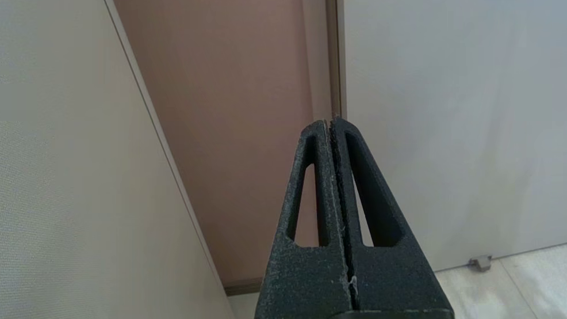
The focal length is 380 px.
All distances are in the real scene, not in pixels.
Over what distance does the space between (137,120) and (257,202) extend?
34.8 centimetres

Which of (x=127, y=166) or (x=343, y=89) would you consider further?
(x=343, y=89)

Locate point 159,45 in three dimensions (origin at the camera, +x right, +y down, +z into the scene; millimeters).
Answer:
(-191, -176, 579)

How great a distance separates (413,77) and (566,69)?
249 mm

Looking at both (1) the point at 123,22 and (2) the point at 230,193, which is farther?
(2) the point at 230,193

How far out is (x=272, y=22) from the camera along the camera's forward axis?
1.853 ft

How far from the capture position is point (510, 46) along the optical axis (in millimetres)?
551

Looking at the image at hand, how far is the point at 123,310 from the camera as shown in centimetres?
40.8

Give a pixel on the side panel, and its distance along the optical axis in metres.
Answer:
(29,155), 0.296 metres

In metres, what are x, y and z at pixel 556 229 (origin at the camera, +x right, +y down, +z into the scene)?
(0.617, 0.158, 0.836)

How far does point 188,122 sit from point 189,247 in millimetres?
217

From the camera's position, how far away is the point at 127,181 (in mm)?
456

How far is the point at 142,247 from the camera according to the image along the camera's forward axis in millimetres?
473

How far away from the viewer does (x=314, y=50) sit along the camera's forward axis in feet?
1.916

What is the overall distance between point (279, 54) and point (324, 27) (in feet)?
0.273

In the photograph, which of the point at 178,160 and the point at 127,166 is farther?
the point at 178,160

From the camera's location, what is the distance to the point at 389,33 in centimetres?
53.1

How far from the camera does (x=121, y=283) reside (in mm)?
409
